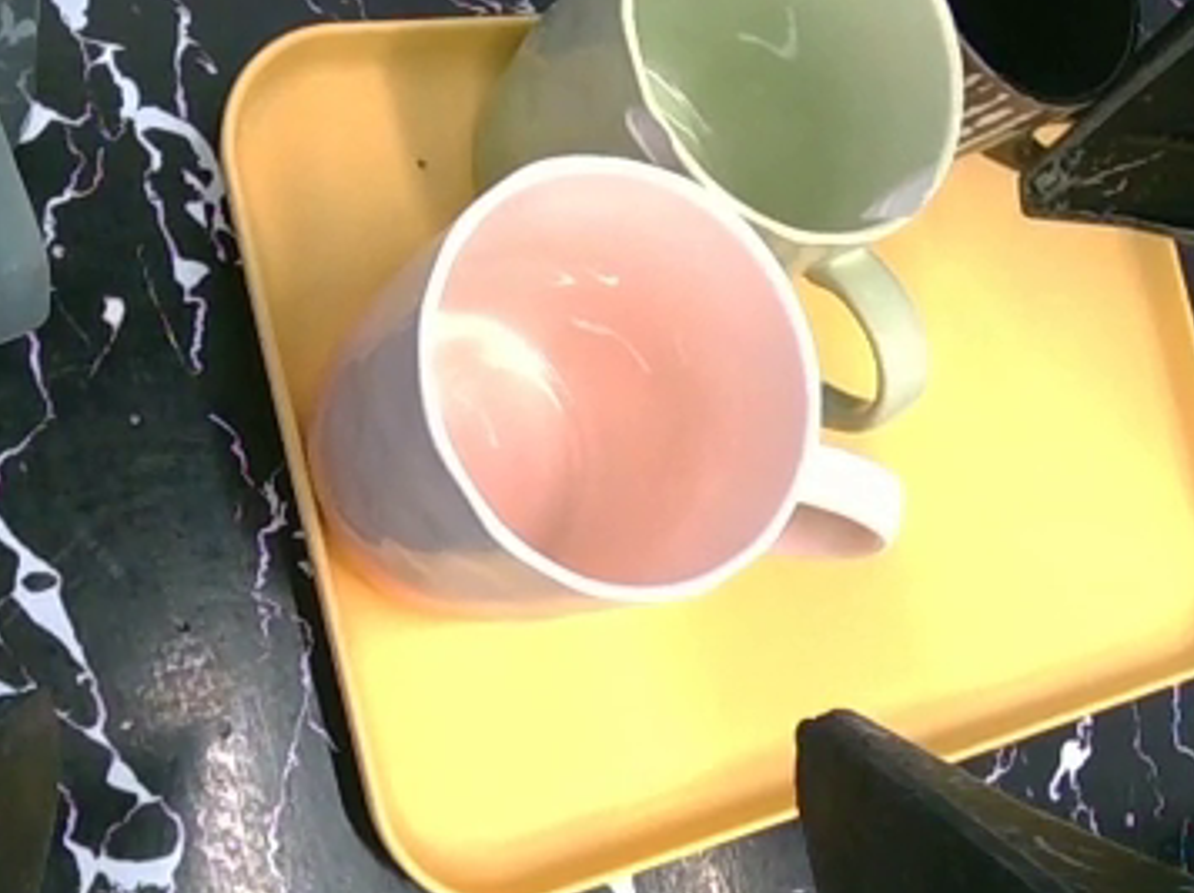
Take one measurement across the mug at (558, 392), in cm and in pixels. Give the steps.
Physical size ≈ 10.9 cm
Edges: (311, 452), (808, 332)
Size in the image = √((808 − 311)² + (452 − 332)²) = 511 px
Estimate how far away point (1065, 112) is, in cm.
30.9
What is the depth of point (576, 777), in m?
0.332
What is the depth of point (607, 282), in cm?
28.9
